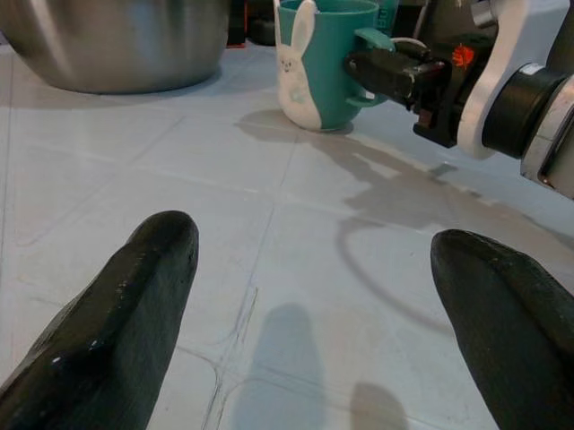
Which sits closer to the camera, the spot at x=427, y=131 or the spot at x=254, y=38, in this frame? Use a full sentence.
Between the spot at x=254, y=38 and the spot at x=427, y=131, the nearer to the camera turns out to be the spot at x=427, y=131.

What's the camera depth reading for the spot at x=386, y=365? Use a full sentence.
The camera is separated from the spot at x=386, y=365 by 5.3 inches.

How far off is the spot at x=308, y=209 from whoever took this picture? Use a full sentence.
Seen from the camera, the spot at x=308, y=209 lies at a depth of 8.4 inches.

